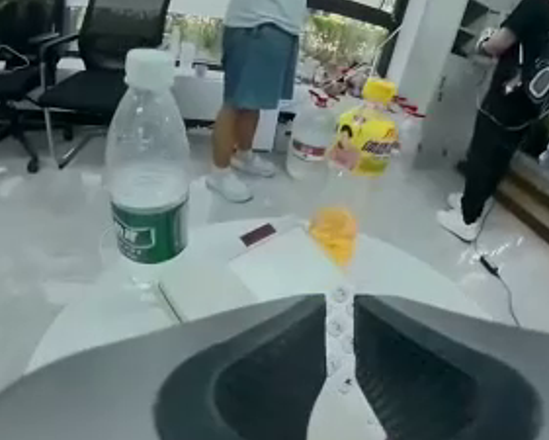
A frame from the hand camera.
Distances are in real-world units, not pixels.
The Euclidean distance from the spot at pixel 432,186 to the spot at pixel 438,358 measures 7 feet.
The distance from the camera to the spot at pixel 206,116 comes out to 7 feet.
Relative to the camera, the spot at pixel 432,186 sits at a depth of 6 feet.
Of the spot at pixel 493,329 and the spot at pixel 479,182, the one sitting further away is the spot at pixel 479,182.
Between the spot at pixel 438,358 and the spot at pixel 315,173, the lens is nearest to the spot at pixel 438,358.
